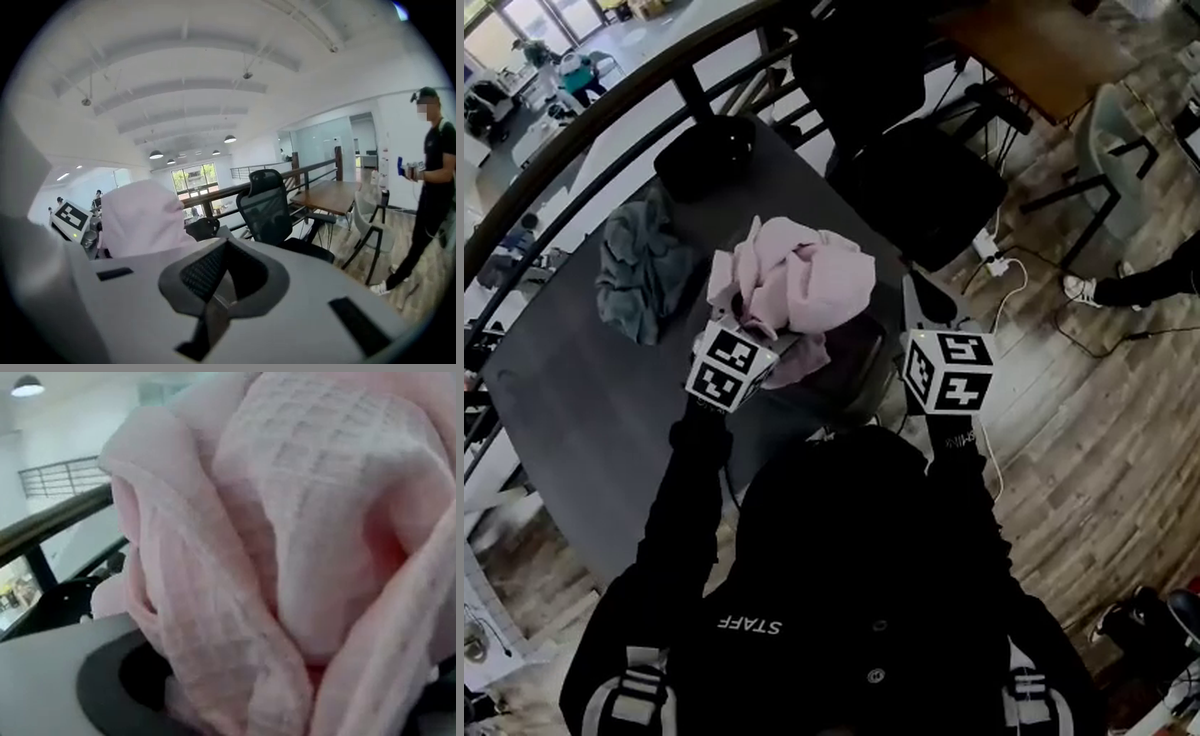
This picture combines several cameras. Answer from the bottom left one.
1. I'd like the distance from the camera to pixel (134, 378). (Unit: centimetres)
About 291.6 cm.
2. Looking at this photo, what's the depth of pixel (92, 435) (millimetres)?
About 3824 mm.
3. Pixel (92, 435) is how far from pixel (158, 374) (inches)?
About 76.7 in.
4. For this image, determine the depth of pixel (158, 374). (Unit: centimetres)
About 279.9 cm.
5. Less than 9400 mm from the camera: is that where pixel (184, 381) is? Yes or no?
Yes.
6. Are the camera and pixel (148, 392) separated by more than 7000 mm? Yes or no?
No.
